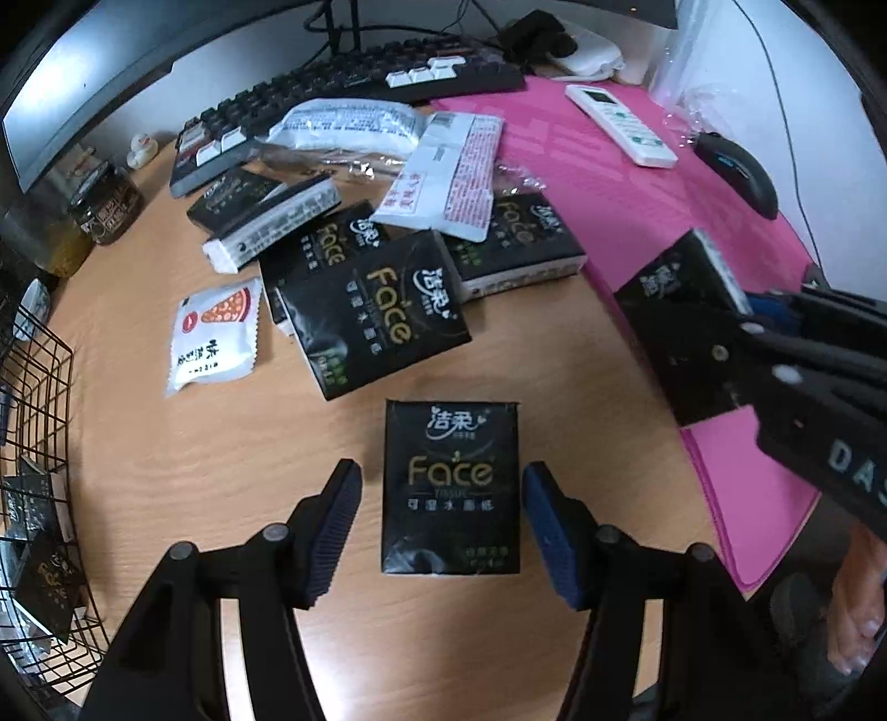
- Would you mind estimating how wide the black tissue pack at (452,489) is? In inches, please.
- Maybe 1.8 in.
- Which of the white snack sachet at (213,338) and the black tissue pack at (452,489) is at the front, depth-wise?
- the black tissue pack
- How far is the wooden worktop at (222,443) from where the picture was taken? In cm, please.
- Approximately 13.5 cm.
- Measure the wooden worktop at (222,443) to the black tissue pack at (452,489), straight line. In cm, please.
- Close to 10.9 cm.
